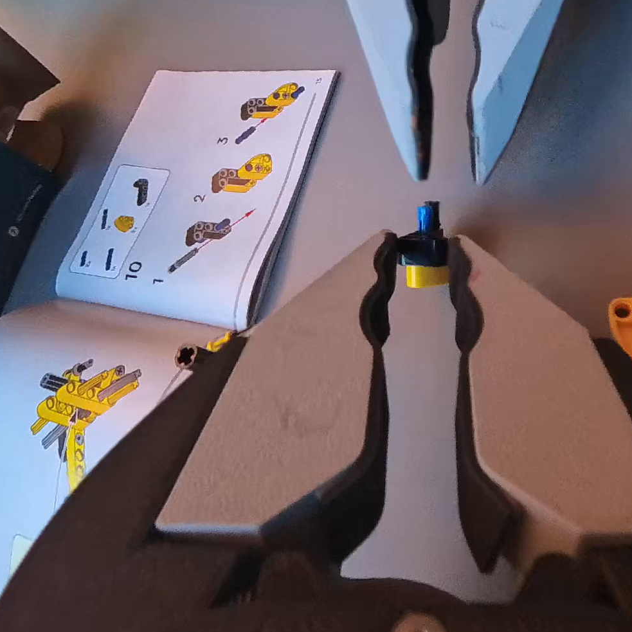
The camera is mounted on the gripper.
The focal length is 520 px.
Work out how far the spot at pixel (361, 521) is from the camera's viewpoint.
3.0 in or so.
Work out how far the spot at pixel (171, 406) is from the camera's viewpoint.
3.5 in or so.
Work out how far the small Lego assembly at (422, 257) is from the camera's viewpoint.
5.8 in or so.
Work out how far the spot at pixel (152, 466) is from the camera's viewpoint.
3.1 in or so.
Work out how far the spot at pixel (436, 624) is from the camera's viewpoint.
2.1 in or so.
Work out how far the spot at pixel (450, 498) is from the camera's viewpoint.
6.1 in or so.
